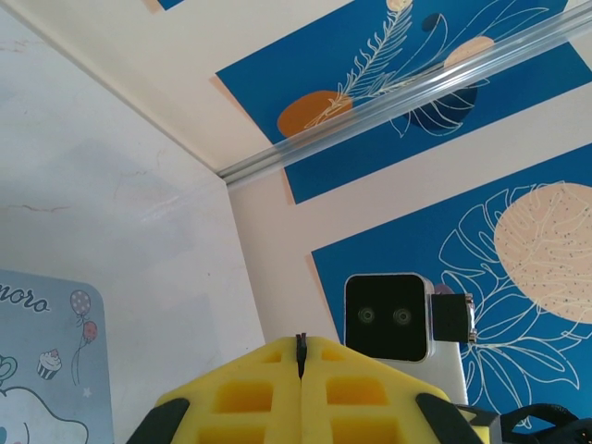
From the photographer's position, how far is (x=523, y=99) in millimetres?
701

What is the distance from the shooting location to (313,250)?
74.8cm

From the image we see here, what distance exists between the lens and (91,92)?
1.511 feet

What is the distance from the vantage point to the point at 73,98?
1.396 feet

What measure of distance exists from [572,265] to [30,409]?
722 mm

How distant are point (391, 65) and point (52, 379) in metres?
0.69

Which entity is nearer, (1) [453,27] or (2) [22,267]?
(2) [22,267]

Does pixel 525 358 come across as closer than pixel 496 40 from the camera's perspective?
Yes

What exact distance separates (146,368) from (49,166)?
8.79 inches

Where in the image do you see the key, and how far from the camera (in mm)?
(299, 344), 85 mm

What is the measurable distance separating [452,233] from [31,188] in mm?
635

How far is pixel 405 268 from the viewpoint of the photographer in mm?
682

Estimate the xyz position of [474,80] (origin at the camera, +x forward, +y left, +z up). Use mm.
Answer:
(742, -365, 288)

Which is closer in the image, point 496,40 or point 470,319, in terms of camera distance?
point 470,319

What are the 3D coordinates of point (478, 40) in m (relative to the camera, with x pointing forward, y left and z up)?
(0.691, -0.349, 0.345)

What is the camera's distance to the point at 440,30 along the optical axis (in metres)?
0.64

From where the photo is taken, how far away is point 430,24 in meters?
0.62

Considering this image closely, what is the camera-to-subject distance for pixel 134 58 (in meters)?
0.50
